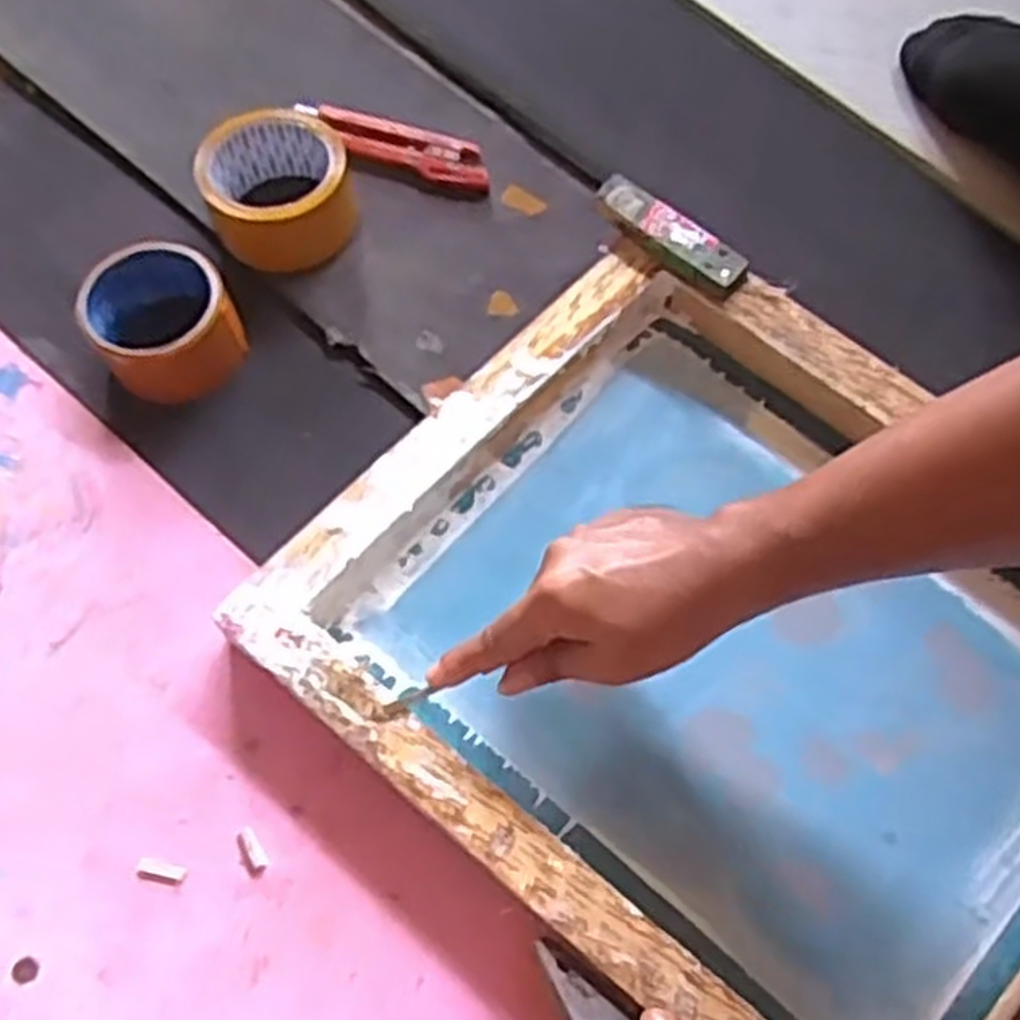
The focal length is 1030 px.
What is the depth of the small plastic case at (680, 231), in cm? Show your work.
Opposite edges: (599, 187), (741, 285)
Physical span across the view ~ 10.9 cm
Apparent span = sqrt((741 - 599)**2 + (285 - 187)**2) = 173 px
Distance = focal length * physical span / apparent span = 1030 * 10.9 / 173 = 64.9 cm
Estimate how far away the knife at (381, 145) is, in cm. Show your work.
Opposite edges: (296, 113), (485, 164)
Physical span across the view ~ 13.7 cm
Apparent span = sqrt((485 - 296)**2 + (164 - 113)**2) = 196 px
Distance = focal length * physical span / apparent span = 1030 * 13.7 / 196 = 72.0 cm
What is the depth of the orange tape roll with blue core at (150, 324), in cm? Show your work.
Opposite edges: (120, 250), (200, 399)
Physical span across the view ~ 10.7 cm
Apparent span = sqrt((200 - 120)**2 + (399 - 250)**2) = 169 px
Distance = focal length * physical span / apparent span = 1030 * 10.7 / 169 = 65.2 cm
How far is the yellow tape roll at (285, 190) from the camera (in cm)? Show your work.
Opposite edges: (277, 107), (277, 274)
Physical span across the view ~ 10.9 cm
Apparent span = 274 - 107 = 167 px
Distance = focal length * physical span / apparent span = 1030 * 10.9 / 167 = 67.2 cm
